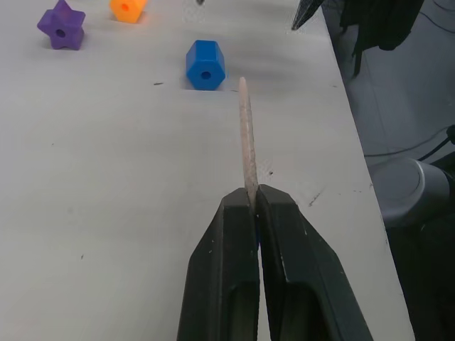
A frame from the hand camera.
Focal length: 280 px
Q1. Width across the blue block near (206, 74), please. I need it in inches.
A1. 1.2

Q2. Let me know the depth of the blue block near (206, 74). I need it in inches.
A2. 8.9

